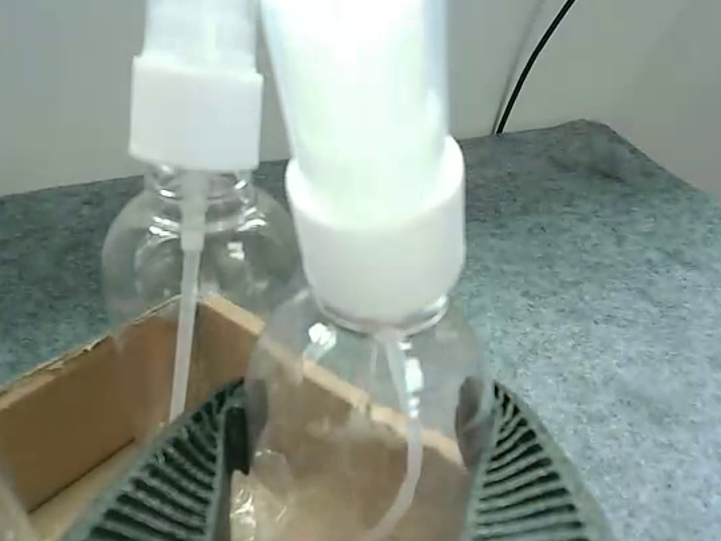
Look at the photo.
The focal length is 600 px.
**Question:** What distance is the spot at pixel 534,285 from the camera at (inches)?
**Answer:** 10.6 inches

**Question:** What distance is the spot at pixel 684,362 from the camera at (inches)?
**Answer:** 9.3 inches

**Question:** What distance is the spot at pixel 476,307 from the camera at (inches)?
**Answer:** 10.0 inches

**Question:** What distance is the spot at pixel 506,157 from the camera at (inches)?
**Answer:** 14.7 inches

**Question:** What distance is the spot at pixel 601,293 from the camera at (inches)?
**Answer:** 10.5 inches

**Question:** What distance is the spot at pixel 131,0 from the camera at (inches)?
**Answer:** 10.6 inches

